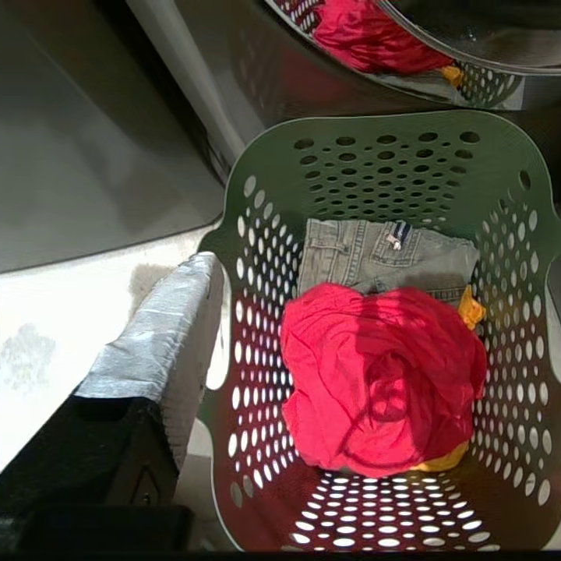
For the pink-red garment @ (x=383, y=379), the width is 23.0 cm.
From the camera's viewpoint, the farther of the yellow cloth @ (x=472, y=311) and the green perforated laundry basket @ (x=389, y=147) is the yellow cloth.
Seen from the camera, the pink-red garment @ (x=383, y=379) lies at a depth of 54.1 cm.
